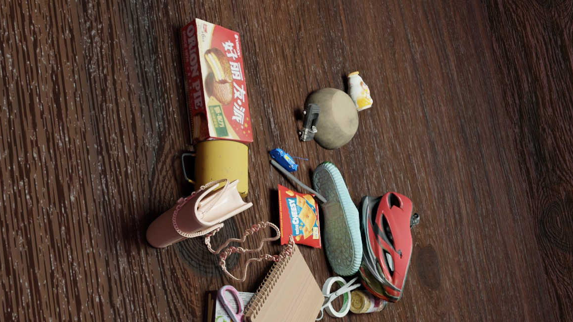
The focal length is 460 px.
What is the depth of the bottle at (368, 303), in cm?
114.3
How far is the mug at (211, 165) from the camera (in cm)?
83.3
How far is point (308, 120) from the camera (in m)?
1.088
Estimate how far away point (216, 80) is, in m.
0.867
